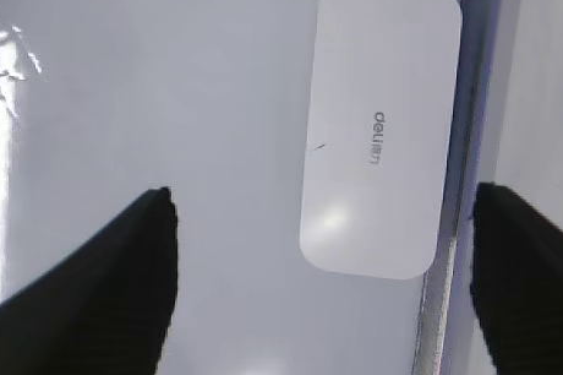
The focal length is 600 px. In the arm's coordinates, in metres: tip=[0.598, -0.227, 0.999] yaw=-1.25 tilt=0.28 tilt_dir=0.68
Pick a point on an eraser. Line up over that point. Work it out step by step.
Eraser: pixel (378, 141)
Where the gripper would land: (346, 104)
Error right in the image ≈ 0.014 m
Error up in the image ≈ -0.016 m
Image right, in the arm's axes = (cos(yaw), sin(yaw)) = (cos(-1.25), sin(-1.25)) = (0.315, -0.949)
Image up, in the arm's axes = (-sin(yaw), cos(yaw)) = (0.949, 0.315)
Move = error right × image right + error up × image up = 0.014 × (0.315, -0.949) + (-0.016) × (0.949, 0.315) = (-0.011, -0.018) m
Goal = tip + move = (0.598, -0.227) + (-0.011, -0.018) = (0.587, -0.245) m
Distance to move = √((-0.011)² + (-0.018)²) = 0.021 m
Lined up before moving (within 0.02 m)? 0.021 ≥ 0.02, so no
